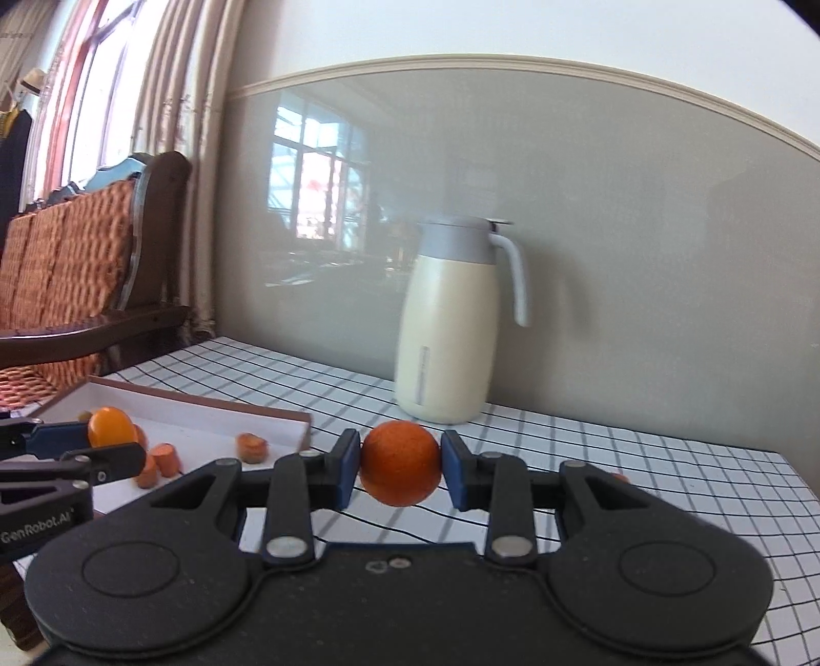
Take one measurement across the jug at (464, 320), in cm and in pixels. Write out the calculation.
Actual size: about 26.8 cm
Opposite edges: (444, 423), (485, 219)
Apparent size = sqrt((485 - 444)^2 + (423 - 219)^2) = 208 px
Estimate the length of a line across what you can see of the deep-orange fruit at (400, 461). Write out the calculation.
Actual size: about 3.1 cm
Opposite edges: (400, 420), (400, 506)
Apparent size = 506 - 420 = 86 px
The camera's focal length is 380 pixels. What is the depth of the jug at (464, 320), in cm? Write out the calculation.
Distance from the camera = focal length * actual size / apparent size = 380 * 26.8 / 208 = 49.0 cm
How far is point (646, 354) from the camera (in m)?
0.512
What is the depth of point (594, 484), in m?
0.079
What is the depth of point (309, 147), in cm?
64.0
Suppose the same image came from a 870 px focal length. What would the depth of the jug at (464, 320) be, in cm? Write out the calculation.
Distance from the camera = focal length * actual size / apparent size = 870 * 26.8 / 208 = 112.1 cm
